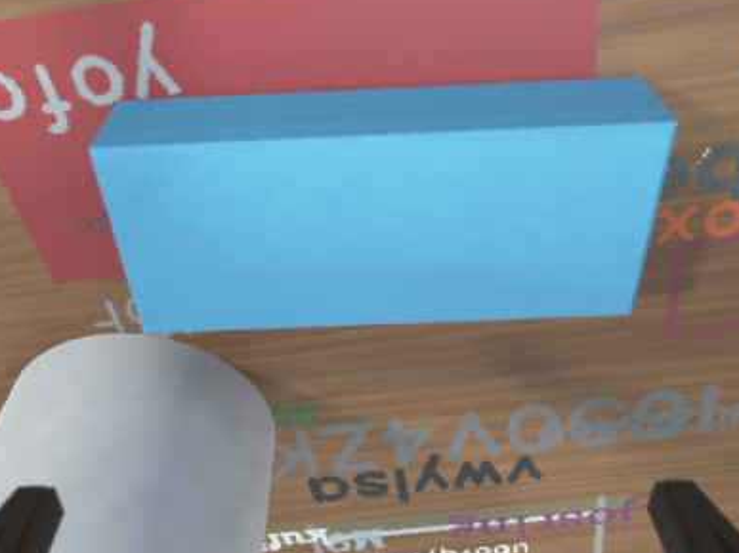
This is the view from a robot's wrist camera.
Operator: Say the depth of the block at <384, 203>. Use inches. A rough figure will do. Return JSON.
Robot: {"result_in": 6}
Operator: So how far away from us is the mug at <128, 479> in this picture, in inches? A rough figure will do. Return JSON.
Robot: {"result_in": 7}
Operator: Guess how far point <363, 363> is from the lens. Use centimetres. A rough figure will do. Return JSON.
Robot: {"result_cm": 21}
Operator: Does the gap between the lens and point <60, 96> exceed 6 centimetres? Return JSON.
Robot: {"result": true}
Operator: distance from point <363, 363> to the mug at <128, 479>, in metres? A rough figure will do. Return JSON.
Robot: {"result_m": 0.07}
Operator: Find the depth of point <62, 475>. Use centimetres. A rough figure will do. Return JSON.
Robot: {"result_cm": 16}
